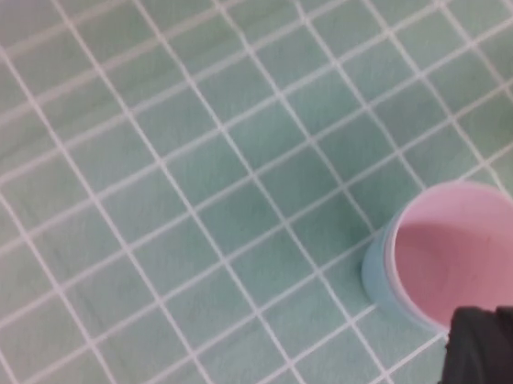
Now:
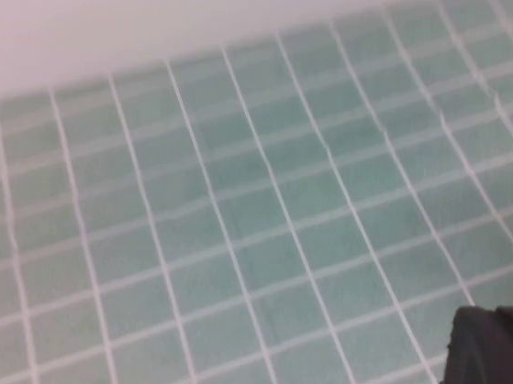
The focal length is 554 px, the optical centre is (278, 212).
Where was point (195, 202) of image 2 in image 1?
out of view
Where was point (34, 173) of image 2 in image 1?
out of view
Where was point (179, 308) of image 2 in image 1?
out of view
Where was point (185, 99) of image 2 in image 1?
out of view
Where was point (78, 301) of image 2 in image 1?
out of view
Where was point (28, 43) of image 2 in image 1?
out of view
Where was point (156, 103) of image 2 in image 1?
out of view
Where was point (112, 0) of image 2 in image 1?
out of view
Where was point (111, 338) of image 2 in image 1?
out of view
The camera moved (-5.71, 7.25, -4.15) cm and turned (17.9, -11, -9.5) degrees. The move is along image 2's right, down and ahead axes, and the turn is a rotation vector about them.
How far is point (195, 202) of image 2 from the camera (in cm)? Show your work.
Match in image 1: out of view, so can't triangulate
Depth by eye ≈ 39.8 cm
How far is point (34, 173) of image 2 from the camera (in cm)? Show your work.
Match in image 1: out of view, so can't triangulate
Depth by eye ≈ 41.9 cm
